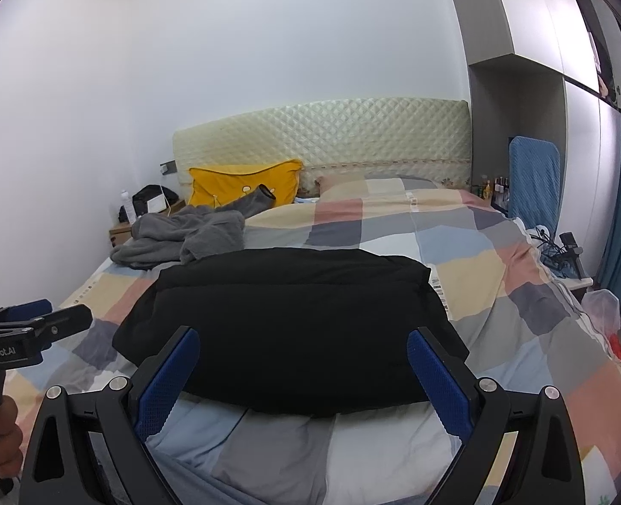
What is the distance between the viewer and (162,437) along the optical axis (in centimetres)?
29.1

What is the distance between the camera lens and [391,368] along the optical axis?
289 mm

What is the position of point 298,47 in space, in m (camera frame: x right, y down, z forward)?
(-0.056, -1.126, 1.119)

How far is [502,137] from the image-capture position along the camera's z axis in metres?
1.120

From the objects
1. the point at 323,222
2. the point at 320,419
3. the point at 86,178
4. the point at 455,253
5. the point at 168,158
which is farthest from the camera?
the point at 168,158

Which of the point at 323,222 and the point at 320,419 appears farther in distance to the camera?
the point at 323,222

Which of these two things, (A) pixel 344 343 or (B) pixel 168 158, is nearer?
(A) pixel 344 343

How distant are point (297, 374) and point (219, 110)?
1.510 m

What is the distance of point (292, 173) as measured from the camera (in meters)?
1.247

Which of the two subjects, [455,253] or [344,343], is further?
[455,253]

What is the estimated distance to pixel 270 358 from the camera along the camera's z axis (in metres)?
0.312

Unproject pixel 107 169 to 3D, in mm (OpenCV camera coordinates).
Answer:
(-1331, -553, 1286)

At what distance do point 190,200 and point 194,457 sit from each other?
1.308 metres

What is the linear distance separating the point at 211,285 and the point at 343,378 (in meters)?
0.249

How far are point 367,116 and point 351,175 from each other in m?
0.326

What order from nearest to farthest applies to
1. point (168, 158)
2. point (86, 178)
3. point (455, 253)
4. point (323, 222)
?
point (455, 253) < point (323, 222) < point (86, 178) < point (168, 158)

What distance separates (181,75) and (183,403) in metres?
1.728

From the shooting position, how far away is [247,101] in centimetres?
128.4

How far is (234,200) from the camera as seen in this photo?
1201 millimetres

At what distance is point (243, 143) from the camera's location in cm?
132.6

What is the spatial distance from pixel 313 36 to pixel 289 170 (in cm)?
80.6

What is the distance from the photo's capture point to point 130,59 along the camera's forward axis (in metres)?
1.149

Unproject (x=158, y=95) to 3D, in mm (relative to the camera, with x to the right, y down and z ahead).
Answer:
(-992, -1042, 1291)
